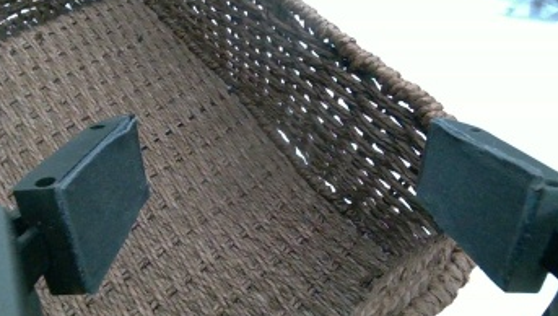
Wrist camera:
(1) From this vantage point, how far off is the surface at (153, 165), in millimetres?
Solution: 254 millimetres.
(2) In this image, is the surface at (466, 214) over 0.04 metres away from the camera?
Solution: Yes.
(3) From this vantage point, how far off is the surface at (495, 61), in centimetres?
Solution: 36.5 centimetres.
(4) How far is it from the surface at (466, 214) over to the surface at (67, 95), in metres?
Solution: 0.296 metres.
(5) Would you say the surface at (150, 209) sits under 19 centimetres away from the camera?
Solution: No.
